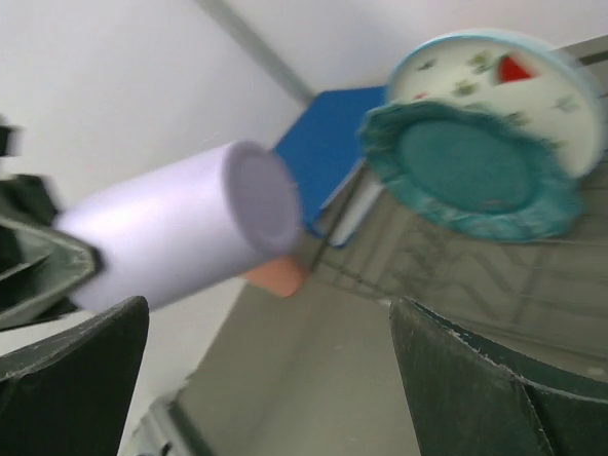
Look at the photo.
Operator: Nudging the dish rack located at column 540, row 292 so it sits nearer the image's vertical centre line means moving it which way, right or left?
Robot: left
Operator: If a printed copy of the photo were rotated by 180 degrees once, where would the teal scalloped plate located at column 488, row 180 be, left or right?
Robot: left
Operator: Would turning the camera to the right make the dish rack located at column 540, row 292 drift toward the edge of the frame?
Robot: no
